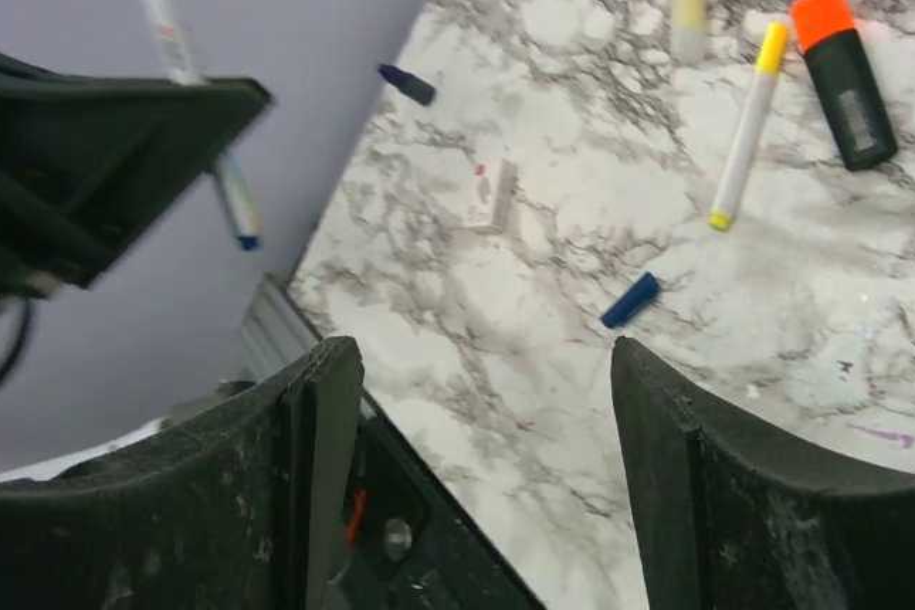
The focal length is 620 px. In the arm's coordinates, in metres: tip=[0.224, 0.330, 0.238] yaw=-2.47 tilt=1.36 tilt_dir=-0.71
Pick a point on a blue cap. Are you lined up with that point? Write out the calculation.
Blue cap: pixel (629, 301)
Going straight down, the gripper lands at: (796, 446)
Gap right in the image ≈ -0.075 m
Gap up in the image ≈ 0.092 m
Image right, in the arm's axes = (cos(yaw), sin(yaw)) = (cos(-2.47), sin(-2.47)) = (-0.783, -0.622)
Image up, in the arm's axes = (-sin(yaw), cos(yaw)) = (0.622, -0.783)
Move = gap right × image right + gap up × image up = -0.075 × (-0.783, -0.622) + 0.092 × (0.622, -0.783) = (0.116, -0.025) m
Target = tip + move = (0.224, 0.330) + (0.116, -0.025) = (0.340, 0.305) m
Distance to move = √(0.116² + (-0.025)²) = 0.119 m
Lined up (within 0.02 m)? 0.119 ≥ 0.02, so no
